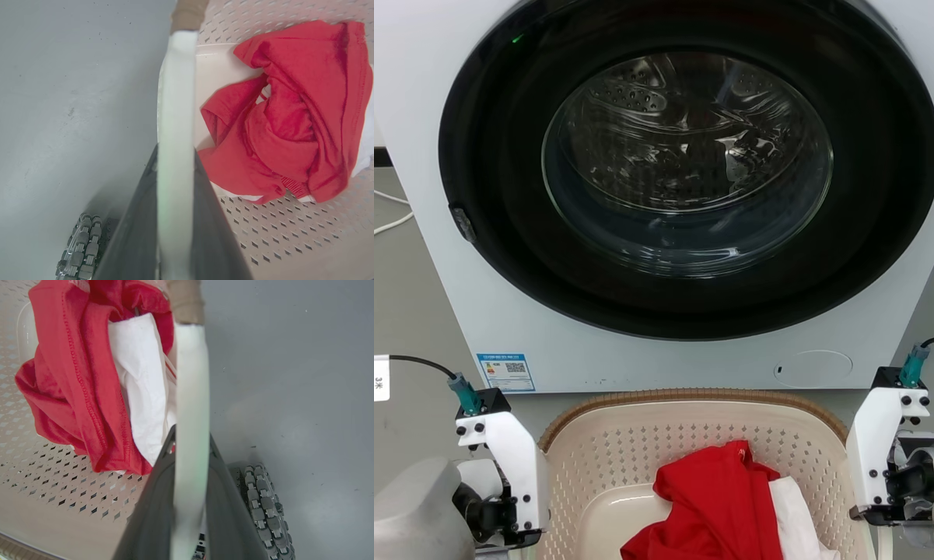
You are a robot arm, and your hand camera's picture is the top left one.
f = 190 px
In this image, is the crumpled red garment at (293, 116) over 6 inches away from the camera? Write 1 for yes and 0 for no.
1
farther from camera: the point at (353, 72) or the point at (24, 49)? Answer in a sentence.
Of the pair the point at (353, 72) and the point at (24, 49), the one farther out is the point at (24, 49).
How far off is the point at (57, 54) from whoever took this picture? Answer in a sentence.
The distance between the lens and the point at (57, 54) is 14.5 inches.
